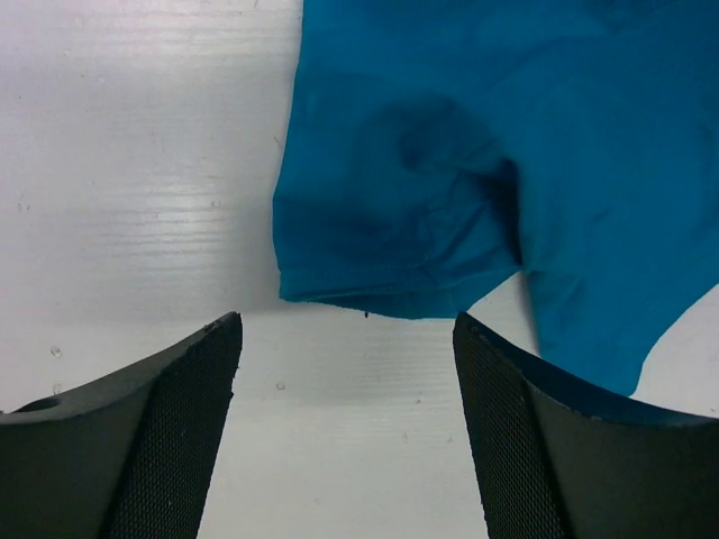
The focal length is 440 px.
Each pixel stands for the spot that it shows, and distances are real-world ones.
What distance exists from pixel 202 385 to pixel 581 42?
15.9 centimetres

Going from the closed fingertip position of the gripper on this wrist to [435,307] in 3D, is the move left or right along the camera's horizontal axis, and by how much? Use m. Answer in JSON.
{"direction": "right", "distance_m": 0.036}

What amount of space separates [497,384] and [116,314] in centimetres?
14.7

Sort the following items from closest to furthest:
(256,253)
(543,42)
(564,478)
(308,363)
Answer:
(564,478) < (543,42) < (256,253) < (308,363)

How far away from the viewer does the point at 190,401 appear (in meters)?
0.105

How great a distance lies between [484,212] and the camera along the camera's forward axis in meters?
0.167

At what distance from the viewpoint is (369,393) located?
0.660 feet

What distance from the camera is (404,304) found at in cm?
18.1

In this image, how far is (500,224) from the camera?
0.171 meters

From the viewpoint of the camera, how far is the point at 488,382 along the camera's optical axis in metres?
0.111

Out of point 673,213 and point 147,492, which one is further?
point 673,213

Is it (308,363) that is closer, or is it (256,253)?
(256,253)

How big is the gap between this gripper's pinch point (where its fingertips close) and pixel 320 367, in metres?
0.049

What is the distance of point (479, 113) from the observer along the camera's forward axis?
0.485 ft

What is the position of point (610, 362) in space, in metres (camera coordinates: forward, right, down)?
(0.207, 0.116, 0.043)

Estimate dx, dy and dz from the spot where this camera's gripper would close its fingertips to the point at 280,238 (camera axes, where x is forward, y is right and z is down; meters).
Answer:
(0.016, -0.024, -0.037)

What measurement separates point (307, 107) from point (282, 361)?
104 millimetres

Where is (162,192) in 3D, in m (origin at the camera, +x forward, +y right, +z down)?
(0.155, -0.073, -0.029)

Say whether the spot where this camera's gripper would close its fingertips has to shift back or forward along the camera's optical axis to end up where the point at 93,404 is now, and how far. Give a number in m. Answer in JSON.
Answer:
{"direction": "back", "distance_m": 0.073}

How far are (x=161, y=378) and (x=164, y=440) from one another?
1.3 cm

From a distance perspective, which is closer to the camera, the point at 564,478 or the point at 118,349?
the point at 564,478

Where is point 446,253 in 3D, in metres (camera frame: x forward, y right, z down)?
(0.170, 0.031, -0.008)

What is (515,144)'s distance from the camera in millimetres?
154

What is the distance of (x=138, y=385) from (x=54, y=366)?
0.124 meters

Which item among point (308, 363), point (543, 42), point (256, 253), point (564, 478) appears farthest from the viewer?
point (308, 363)

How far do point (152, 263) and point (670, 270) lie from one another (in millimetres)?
216

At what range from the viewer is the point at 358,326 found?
0.186 m
